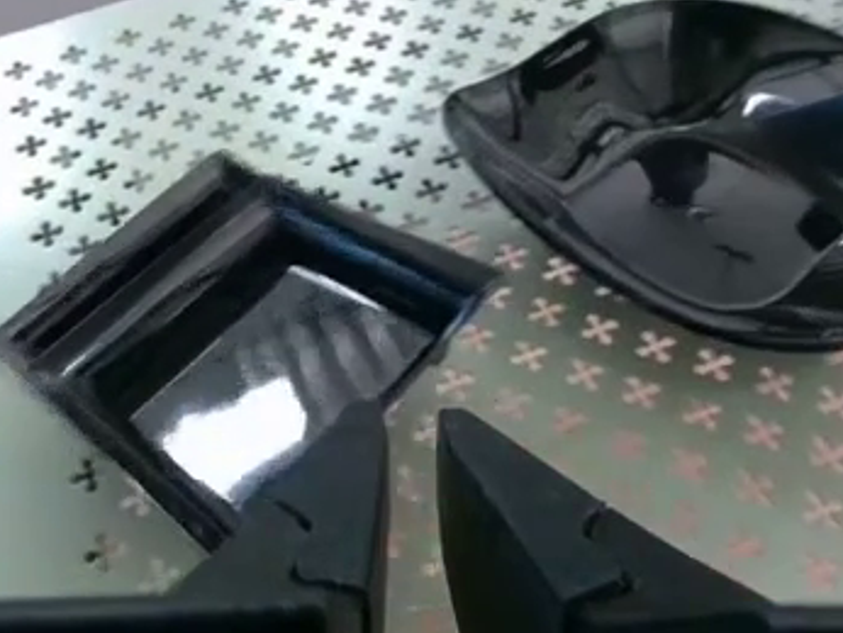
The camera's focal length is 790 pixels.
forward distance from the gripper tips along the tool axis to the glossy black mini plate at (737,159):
5.8 centimeters
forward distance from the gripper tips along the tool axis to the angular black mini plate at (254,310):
5.8 centimeters
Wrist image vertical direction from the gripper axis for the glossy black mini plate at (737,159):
up
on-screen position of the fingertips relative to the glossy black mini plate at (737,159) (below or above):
below
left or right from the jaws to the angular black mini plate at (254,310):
left
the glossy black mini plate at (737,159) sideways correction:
right 6.6 centimeters
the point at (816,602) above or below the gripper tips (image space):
below
